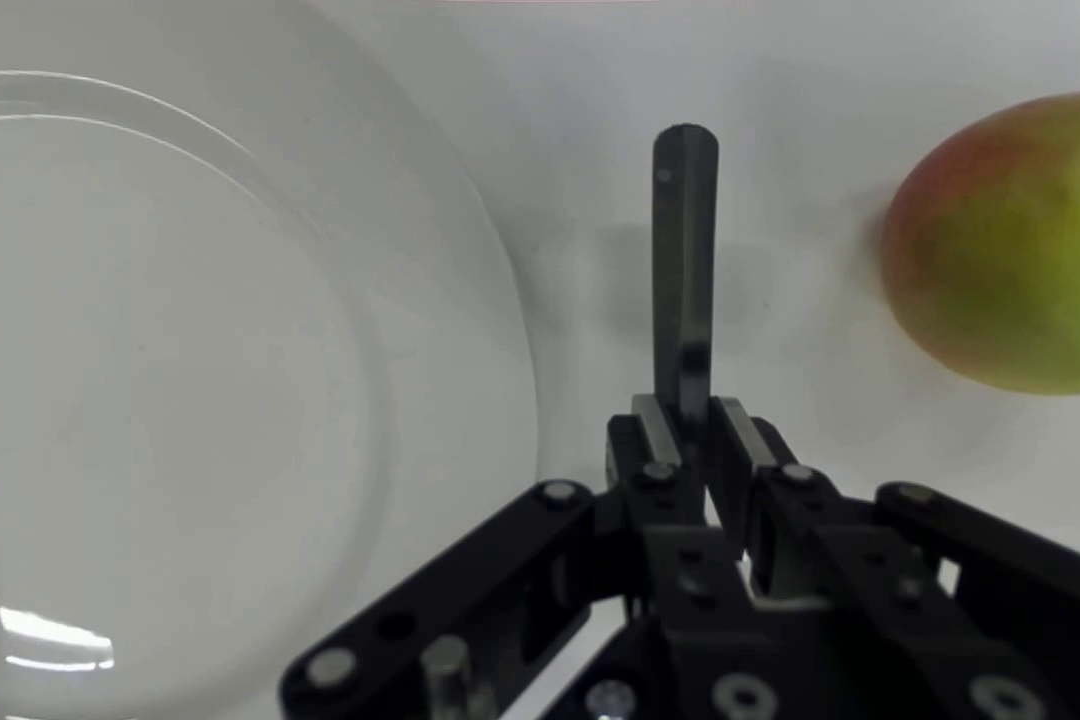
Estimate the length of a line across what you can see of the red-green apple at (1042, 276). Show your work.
Physical size ~ 6.5 cm
Edge pixels: (1042, 99), (1042, 394)
Apparent size = 394 - 99 = 295 px
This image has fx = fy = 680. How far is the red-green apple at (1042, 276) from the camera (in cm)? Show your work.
Distance = focal length * physical size / apparent size = 680 * 6.5 / 295 = 15.0 cm
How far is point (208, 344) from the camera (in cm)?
18.8
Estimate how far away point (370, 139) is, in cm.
17.4
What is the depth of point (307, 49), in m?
0.172
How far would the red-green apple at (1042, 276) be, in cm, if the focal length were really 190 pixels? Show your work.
Distance = focal length * physical size / apparent size = 190 * 6.5 / 295 = 4.2 cm
